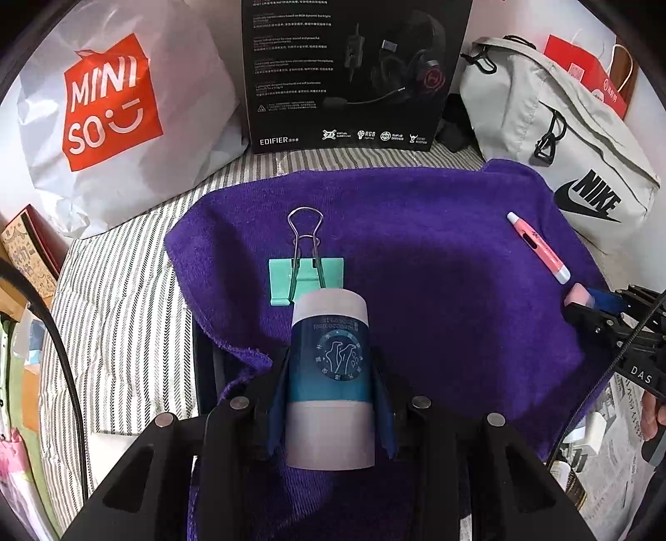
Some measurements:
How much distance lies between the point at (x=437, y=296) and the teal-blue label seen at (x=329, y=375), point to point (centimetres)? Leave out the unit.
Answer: 9.8
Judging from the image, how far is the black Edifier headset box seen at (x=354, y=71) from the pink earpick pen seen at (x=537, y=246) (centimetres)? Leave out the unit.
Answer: 23.5
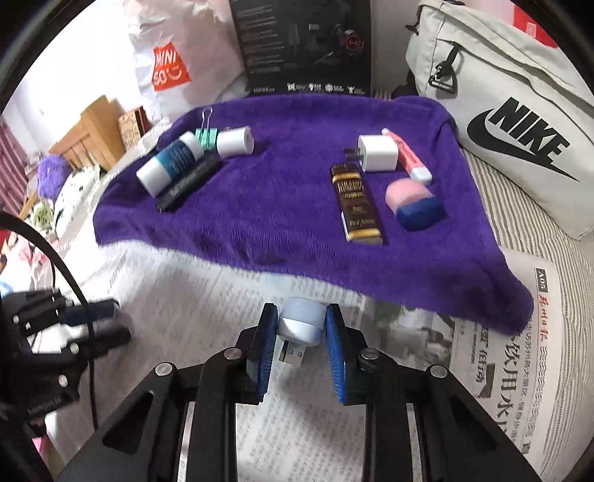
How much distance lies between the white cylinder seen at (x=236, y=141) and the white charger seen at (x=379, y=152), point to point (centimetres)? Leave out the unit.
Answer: 13.4
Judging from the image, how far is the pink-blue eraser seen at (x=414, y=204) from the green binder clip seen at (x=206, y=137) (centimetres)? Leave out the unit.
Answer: 23.7
